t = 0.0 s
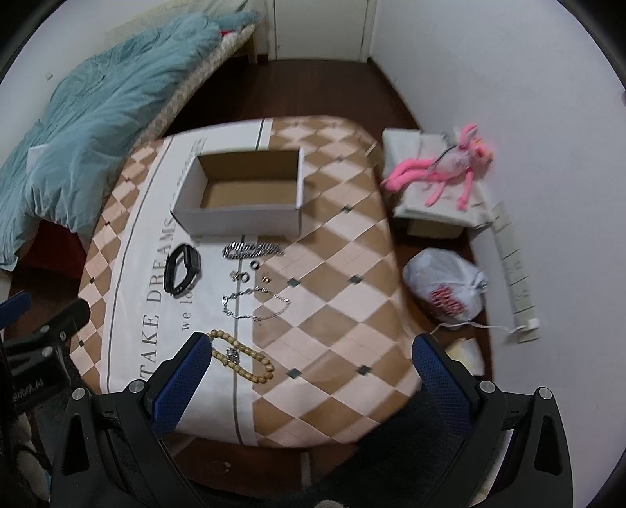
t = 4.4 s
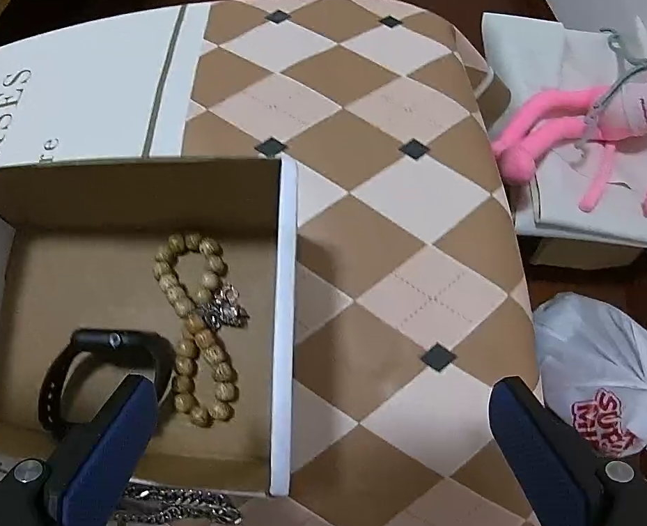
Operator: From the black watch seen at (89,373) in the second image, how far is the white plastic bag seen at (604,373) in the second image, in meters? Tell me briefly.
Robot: Approximately 0.611 m.
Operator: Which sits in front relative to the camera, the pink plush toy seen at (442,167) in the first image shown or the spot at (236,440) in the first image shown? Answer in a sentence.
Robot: That's the spot at (236,440) in the first image shown.
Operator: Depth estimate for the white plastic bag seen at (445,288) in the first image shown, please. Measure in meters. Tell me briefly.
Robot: Roughly 0.623 m.
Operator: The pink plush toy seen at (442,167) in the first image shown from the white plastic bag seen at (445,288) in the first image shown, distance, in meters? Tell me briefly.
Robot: roughly 0.430 m
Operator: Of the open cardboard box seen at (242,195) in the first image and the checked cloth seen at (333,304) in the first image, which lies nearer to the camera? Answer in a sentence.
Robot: The checked cloth sits closer.
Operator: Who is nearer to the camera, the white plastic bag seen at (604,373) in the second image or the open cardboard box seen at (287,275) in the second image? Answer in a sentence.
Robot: The open cardboard box is nearer.
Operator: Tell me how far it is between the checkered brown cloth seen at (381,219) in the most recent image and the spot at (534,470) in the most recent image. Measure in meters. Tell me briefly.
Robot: Around 0.167 m.
